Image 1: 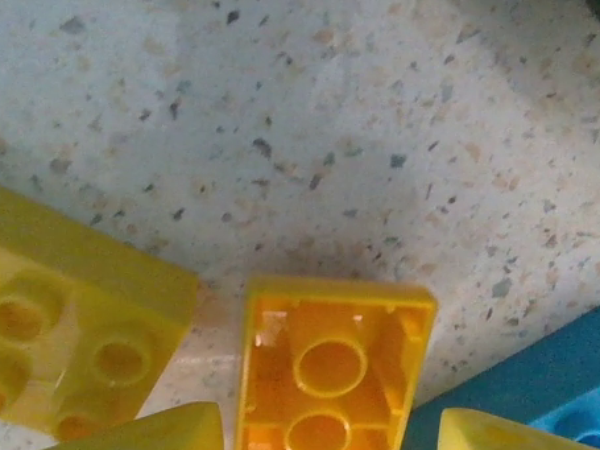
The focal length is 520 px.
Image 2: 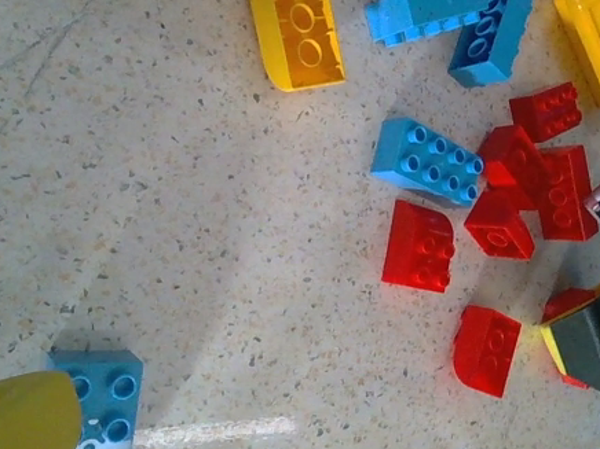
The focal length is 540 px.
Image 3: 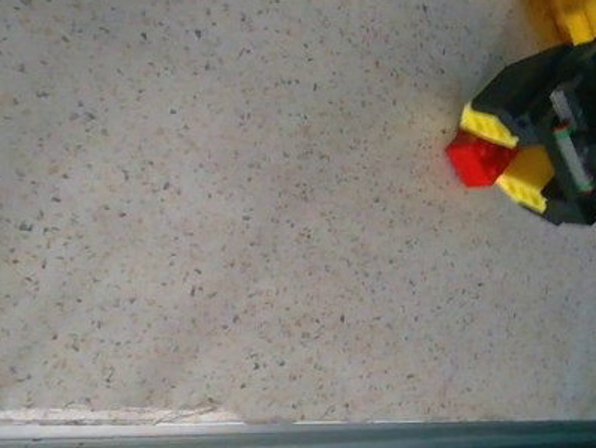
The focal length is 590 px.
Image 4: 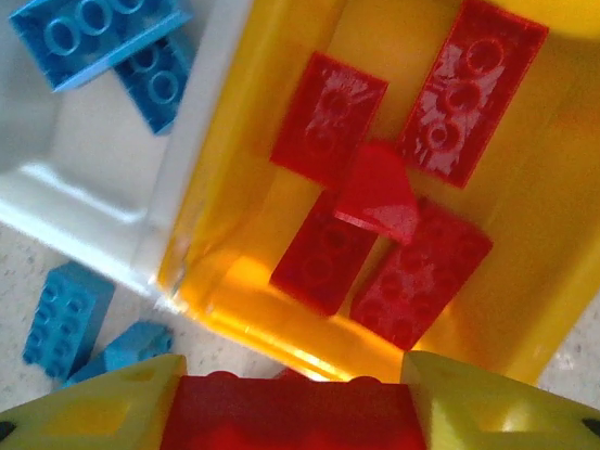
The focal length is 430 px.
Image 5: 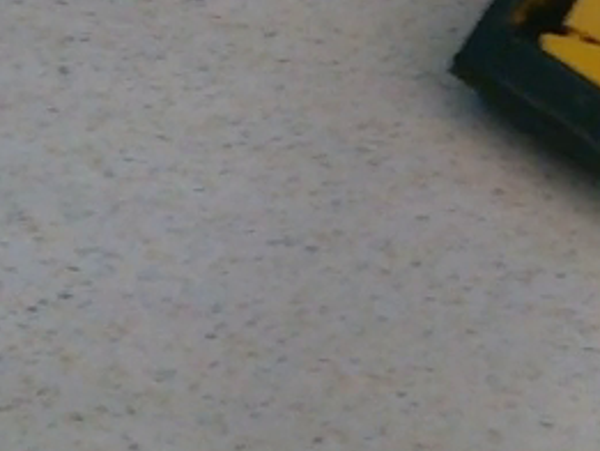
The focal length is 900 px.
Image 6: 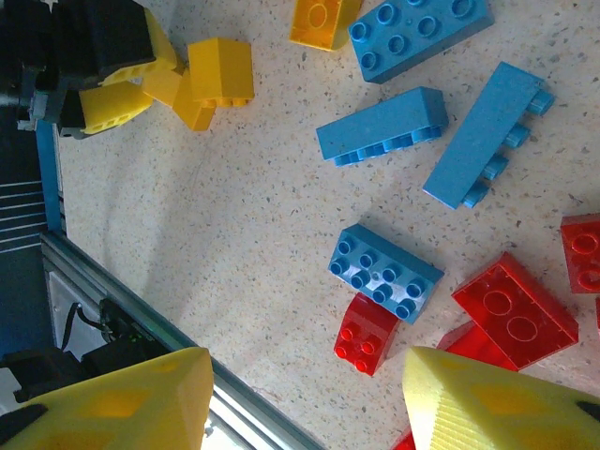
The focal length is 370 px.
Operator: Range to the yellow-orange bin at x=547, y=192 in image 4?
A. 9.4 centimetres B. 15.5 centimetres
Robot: B.
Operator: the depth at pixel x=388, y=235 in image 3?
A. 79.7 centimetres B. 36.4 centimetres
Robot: B.
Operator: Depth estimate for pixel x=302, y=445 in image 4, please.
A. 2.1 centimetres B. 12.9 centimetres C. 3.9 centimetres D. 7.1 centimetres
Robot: D.
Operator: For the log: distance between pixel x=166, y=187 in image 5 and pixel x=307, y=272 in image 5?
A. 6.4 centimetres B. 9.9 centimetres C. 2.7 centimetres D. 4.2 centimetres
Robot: A.
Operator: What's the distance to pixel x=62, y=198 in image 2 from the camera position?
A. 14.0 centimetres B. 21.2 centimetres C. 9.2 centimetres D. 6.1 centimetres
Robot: B.
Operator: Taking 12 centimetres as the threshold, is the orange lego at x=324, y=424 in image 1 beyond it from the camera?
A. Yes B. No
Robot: B.
